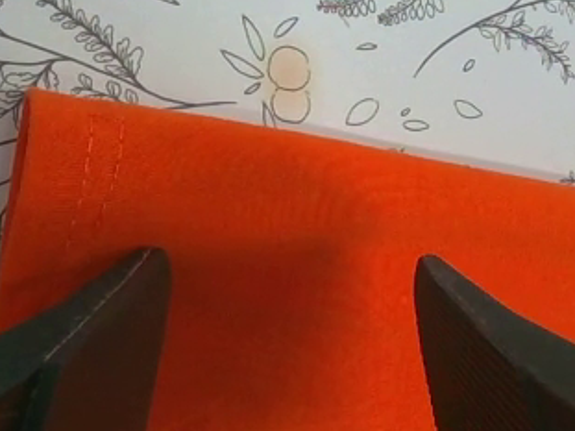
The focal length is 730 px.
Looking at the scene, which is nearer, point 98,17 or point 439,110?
point 98,17

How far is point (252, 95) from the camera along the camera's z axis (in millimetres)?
160

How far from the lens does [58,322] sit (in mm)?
103

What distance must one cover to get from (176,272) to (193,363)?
0.82 inches

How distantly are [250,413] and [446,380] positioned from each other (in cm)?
6.1

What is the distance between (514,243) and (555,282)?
1.9 cm

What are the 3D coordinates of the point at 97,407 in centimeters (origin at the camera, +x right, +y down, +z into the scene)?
(-2.7, 2.7, 10.4)

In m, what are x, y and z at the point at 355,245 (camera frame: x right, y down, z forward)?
(0.016, 0.007, 0.170)

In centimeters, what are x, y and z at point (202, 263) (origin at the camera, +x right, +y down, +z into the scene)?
(-1.8, 1.0, 15.6)

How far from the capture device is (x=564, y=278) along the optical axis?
199 millimetres

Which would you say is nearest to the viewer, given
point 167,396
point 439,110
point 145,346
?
point 145,346

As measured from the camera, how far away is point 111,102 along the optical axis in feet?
0.475

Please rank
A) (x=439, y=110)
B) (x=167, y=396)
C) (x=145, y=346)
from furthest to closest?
1. (x=439, y=110)
2. (x=167, y=396)
3. (x=145, y=346)

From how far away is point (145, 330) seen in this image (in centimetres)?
13.4

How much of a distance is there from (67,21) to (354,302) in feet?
0.293

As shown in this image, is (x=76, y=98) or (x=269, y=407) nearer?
(x=76, y=98)

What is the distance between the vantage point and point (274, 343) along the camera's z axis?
0.546 ft

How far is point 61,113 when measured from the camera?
140 millimetres

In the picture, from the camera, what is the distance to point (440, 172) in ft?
0.581

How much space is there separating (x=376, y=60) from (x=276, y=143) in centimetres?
3.5

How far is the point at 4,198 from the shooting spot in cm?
14.1

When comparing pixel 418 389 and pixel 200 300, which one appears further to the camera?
pixel 418 389

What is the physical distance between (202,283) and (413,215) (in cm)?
5.4
